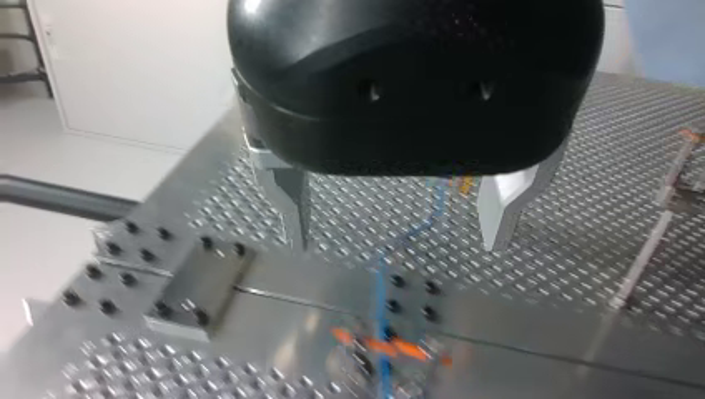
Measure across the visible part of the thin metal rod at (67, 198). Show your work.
Physical span: about 2.8 cm
Endpoints: (64, 214), (69, 188)
Span in pixels = sqrt((69 - 64)^2 + (214 - 188)^2) = 26 px
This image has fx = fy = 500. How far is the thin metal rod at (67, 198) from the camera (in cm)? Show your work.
Distance from the camera = focal length * physical span / span in pixels = 500 * 2.8 / 26 = 53.8 cm
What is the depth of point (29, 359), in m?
0.342
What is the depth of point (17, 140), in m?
1.787
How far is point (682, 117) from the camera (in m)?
0.808
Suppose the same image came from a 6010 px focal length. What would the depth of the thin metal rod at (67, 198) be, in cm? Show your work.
Distance from the camera = focal length * physical span / span in pixels = 6010 * 2.8 / 26 = 647.2 cm
